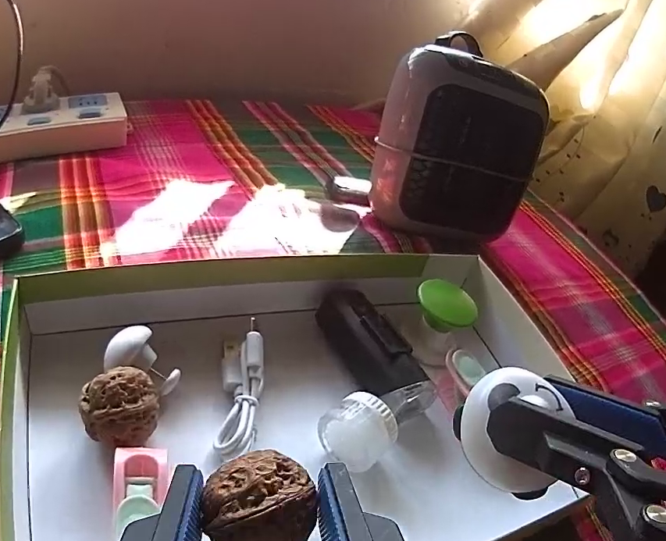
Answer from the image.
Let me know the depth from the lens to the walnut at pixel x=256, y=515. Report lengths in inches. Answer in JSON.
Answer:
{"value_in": 3.7}
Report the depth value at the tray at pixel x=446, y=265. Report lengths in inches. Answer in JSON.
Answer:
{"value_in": 10.4}
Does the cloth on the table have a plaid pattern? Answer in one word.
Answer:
Yes
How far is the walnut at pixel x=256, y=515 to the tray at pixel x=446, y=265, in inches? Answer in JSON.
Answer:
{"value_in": 7.7}
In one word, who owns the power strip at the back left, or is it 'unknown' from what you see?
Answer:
Unknown
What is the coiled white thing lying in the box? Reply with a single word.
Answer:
Cable
